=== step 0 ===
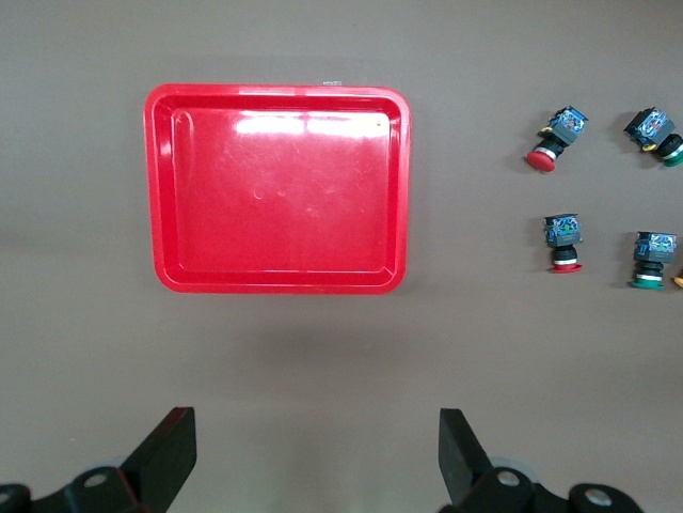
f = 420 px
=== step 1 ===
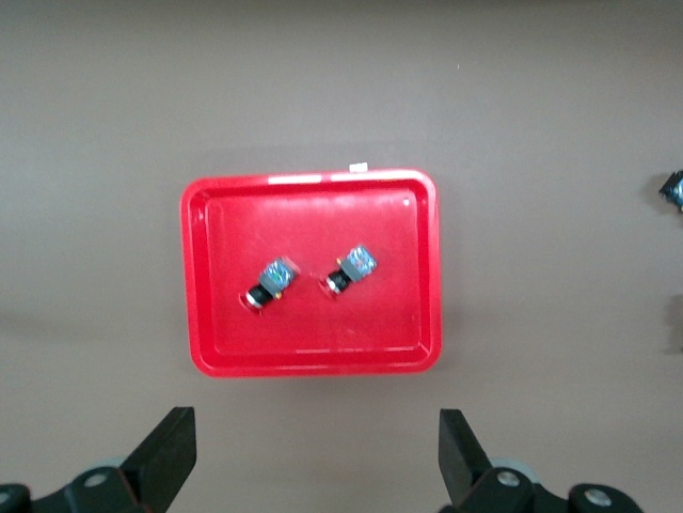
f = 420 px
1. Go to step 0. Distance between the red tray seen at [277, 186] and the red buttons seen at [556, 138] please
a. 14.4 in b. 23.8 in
a
